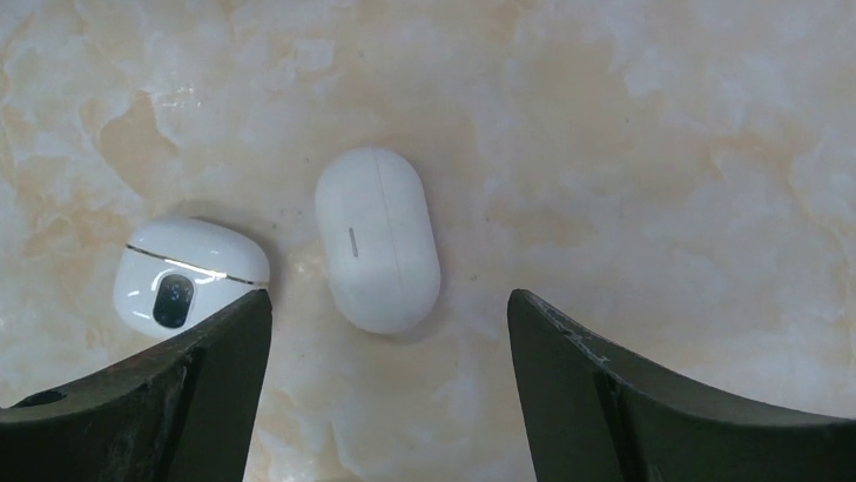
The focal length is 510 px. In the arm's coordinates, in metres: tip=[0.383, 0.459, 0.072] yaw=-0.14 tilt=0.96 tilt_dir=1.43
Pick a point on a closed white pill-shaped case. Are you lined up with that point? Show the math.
Closed white pill-shaped case: pixel (378, 239)
Where the gripper would land if lowered vertically: (390, 299)
Offset right in the image ≈ -0.004 m
Offset up in the image ≈ 0.021 m
Image right, in the arm's axes = (cos(yaw), sin(yaw)) = (cos(-0.14), sin(-0.14)) = (0.990, -0.140)
Image up, in the arm's axes = (-sin(yaw), cos(yaw)) = (0.140, 0.990)
Move = offset right × image right + offset up × image up = -0.004 × (0.990, -0.140) + 0.021 × (0.140, 0.990) = (-0.001, 0.021) m
New position = tip + move = (0.383, 0.459) + (-0.001, 0.021) = (0.382, 0.480) m
Length of the move = √((-0.001)² + 0.021²) = 0.021 m
Lined up (within 0.02 m)? 0.021 ≥ 0.02, so no
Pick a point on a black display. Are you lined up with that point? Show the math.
Black display: pixel (187, 288)
Where the gripper would land if lowered vertically: (390, 299)
Offset right in the image ≈ -0.070 m
Offset up in the image ≈ 0.002 m
Image right, in the arm's axes = (cos(yaw), sin(yaw)) = (cos(-0.14), sin(-0.14)) = (0.990, -0.140)
Image up, in the arm's axes = (-sin(yaw), cos(yaw)) = (0.140, 0.990)
Move = offset right × image right + offset up × image up = -0.070 × (0.990, -0.140) + 0.002 × (0.140, 0.990) = (-0.069, 0.012) m
New position = tip + move = (0.383, 0.459) + (-0.069, 0.012) = (0.314, 0.471) m
Length of the move = √((-0.069)² + 0.012²) = 0.070 m
Lined up (within 0.02 m)? 0.070 ≥ 0.02, so no
